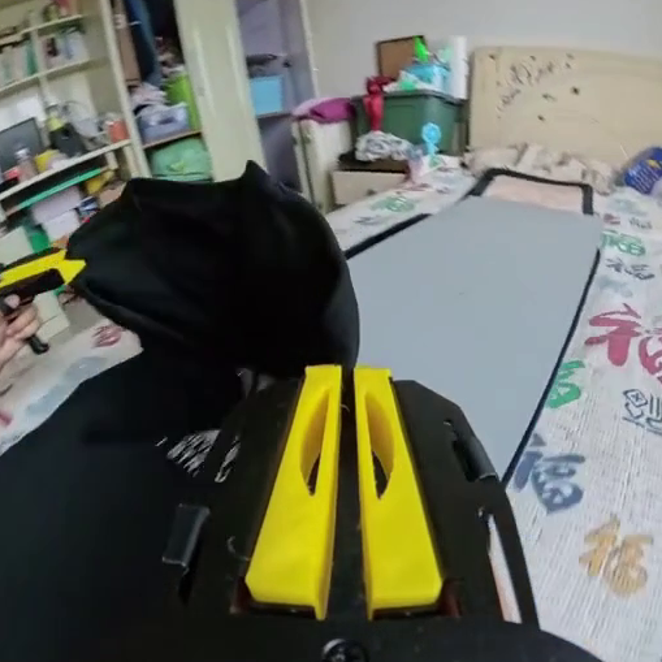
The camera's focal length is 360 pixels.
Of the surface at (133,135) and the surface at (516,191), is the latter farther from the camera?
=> No
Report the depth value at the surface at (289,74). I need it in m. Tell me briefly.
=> Approximately 3.63 m.
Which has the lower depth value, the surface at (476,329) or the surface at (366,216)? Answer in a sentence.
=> The surface at (476,329) is the nearer one.
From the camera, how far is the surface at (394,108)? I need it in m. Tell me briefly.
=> Estimated at 2.55 m.
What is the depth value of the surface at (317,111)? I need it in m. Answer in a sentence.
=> It's roughly 2.87 m from the lens.
